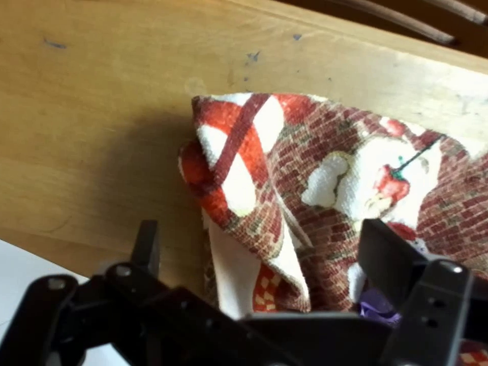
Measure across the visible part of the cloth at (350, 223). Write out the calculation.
True size ≈ 12.5 cm
Endpoints: (343, 105), (355, 303)
Apparent size = √((355 - 343)² + (303 - 105)²) = 198 px
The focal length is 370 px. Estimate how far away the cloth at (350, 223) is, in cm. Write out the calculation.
Distance from the camera = focal length · true size / apparent size = 370 · 12.5 / 198 = 23.4 cm
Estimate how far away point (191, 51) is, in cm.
24.2
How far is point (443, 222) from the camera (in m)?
0.249
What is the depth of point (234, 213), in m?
0.191
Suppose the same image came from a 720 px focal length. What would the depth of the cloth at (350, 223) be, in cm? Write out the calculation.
Distance from the camera = focal length · true size / apparent size = 720 · 12.5 / 198 = 45.5 cm
